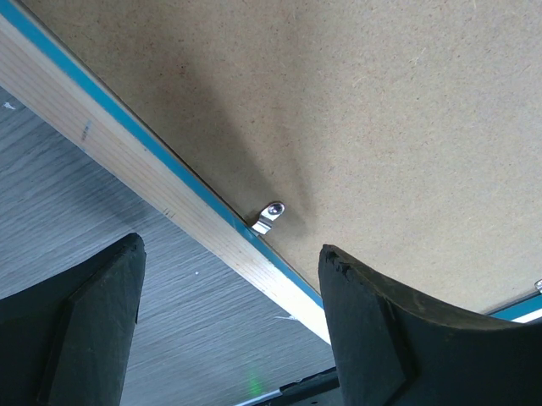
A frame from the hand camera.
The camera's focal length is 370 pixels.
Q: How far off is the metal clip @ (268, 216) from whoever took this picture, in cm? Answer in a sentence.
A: In this image, the depth of the metal clip @ (268, 216) is roughly 15.3 cm.
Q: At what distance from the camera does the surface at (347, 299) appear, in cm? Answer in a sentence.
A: By my estimate, the surface at (347, 299) is 11.3 cm from the camera.
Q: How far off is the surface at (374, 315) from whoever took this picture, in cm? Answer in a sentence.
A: The photo places the surface at (374, 315) at a depth of 9.2 cm.
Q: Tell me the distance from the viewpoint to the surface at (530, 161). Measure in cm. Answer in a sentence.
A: Seen from the camera, the surface at (530, 161) lies at a depth of 16.1 cm.
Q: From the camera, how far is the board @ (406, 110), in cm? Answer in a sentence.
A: The board @ (406, 110) has a depth from the camera of 13.2 cm.
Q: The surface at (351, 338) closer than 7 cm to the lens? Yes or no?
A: no
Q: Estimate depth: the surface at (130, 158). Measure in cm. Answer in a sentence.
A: Relative to the camera, the surface at (130, 158) sits at a depth of 10.8 cm.
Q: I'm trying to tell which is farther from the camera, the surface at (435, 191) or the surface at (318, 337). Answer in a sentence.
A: As for the surface at (435, 191) and the surface at (318, 337), the farther away is the surface at (318, 337).
